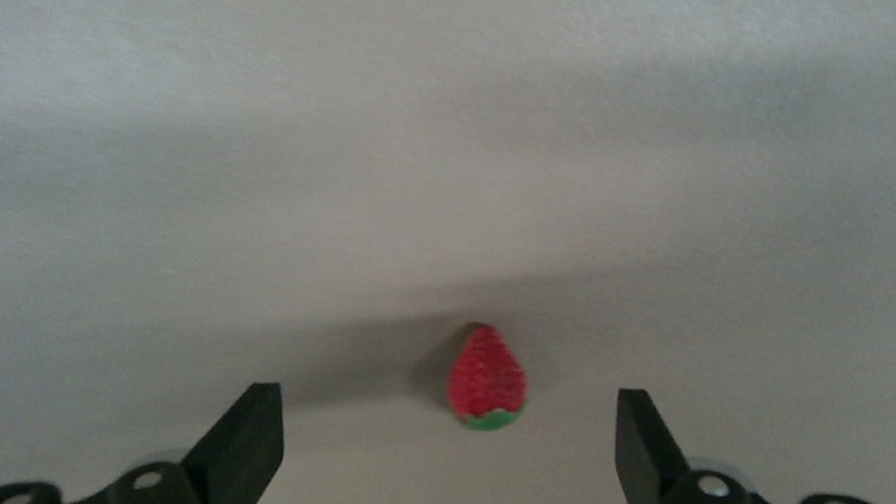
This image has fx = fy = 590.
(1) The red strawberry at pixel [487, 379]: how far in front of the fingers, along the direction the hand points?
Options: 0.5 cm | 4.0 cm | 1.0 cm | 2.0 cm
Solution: 4.0 cm
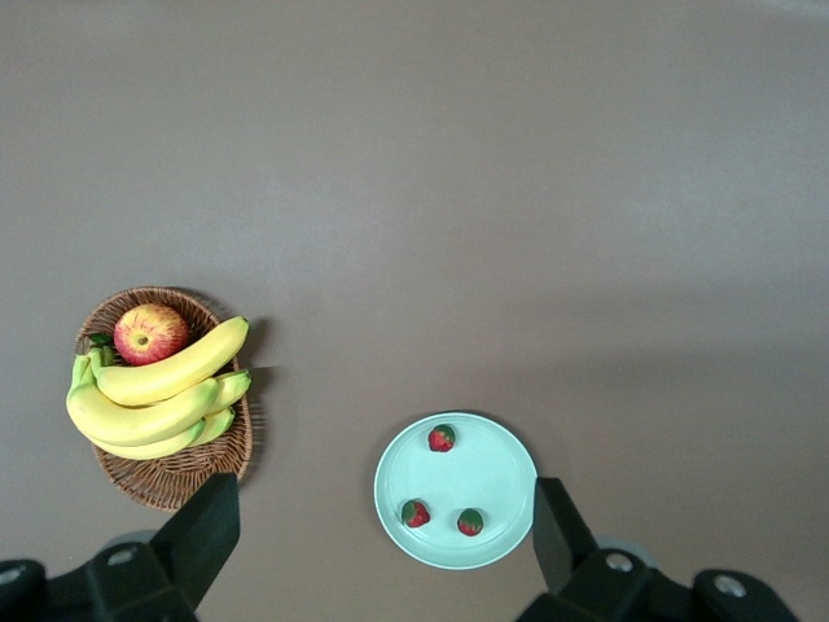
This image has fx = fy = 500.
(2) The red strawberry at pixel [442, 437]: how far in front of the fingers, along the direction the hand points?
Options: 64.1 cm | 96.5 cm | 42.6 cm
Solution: 42.6 cm
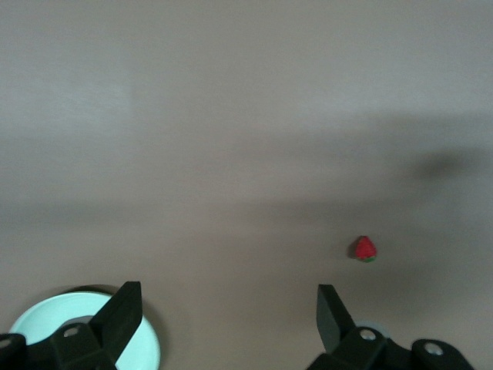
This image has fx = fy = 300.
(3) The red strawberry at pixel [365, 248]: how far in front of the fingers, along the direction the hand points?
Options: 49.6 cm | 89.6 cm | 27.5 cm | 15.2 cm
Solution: 27.5 cm
